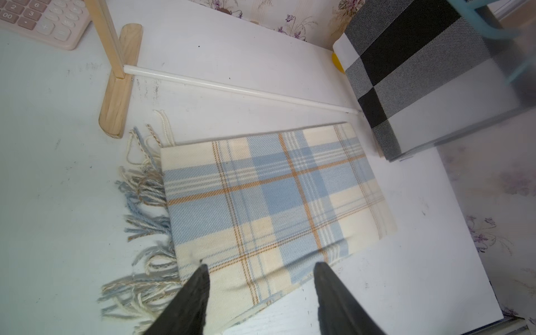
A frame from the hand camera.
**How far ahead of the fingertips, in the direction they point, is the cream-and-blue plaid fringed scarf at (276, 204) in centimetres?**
That'd be 20.5 centimetres.

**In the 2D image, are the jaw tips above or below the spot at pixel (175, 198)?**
The jaw tips appear below the spot at pixel (175, 198) in the 2D image.

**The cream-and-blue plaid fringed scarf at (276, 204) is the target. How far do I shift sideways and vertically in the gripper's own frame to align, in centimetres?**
The gripper should go 2.1 centimetres right and 12.0 centimetres down.

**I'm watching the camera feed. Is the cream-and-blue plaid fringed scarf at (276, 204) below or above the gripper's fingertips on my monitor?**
In the image, the cream-and-blue plaid fringed scarf at (276, 204) is above the gripper's fingertips.

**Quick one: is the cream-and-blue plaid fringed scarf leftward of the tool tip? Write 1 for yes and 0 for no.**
0

